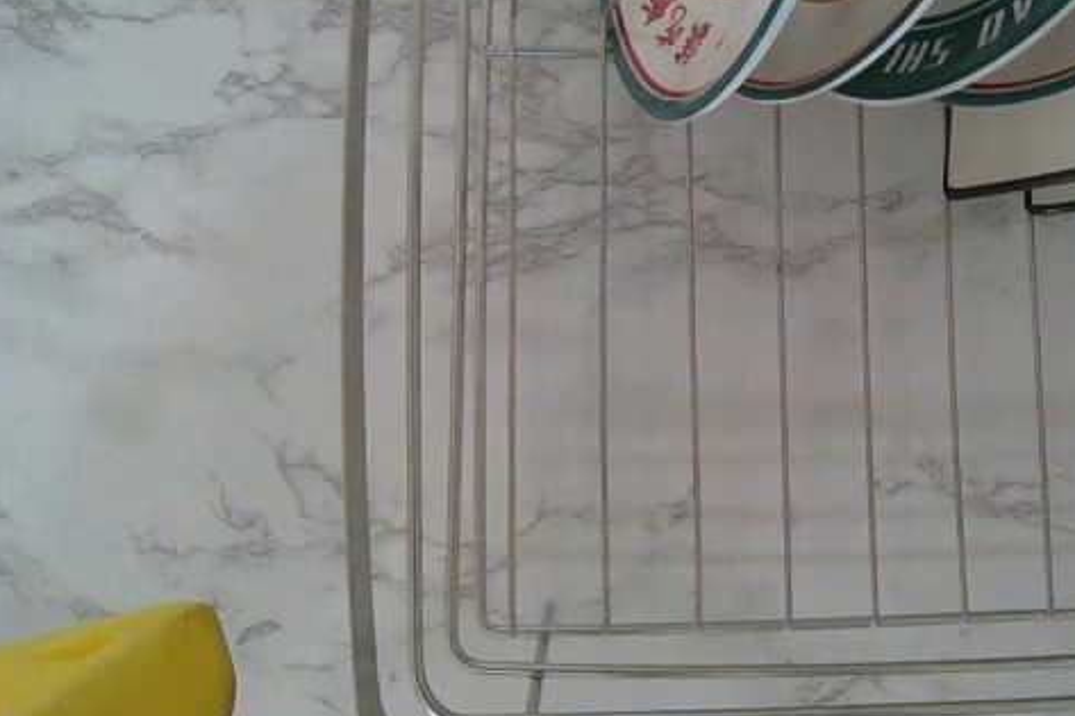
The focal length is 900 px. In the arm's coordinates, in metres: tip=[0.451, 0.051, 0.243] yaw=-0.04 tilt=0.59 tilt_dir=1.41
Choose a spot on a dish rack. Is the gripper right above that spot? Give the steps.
Dish rack: pixel (421, 439)
Going straight down, the gripper lands at: (622, 507)
Error right in the picture ~ -0.071 m
Error up in the picture ~ 0.023 m
Picture right, in the arm's axes = (cos(yaw), sin(yaw)) = (cos(-0.04), sin(-0.04)) = (0.999, -0.040)
Picture up, in the arm's axes = (-sin(yaw), cos(yaw)) = (0.040, 0.999)
Move = error right * picture right + error up * picture up = -0.071 * (0.999, -0.040) + 0.023 * (0.040, 0.999) = (-0.070, 0.026) m
New position = tip + move = (0.451, 0.051) + (-0.070, 0.026) = (0.381, 0.077) m
Length of the move = sqrt((-0.070)**2 + 0.026**2) = 0.075 m
Lined up (within 0.02 m)? 0.075 >= 0.02, so no
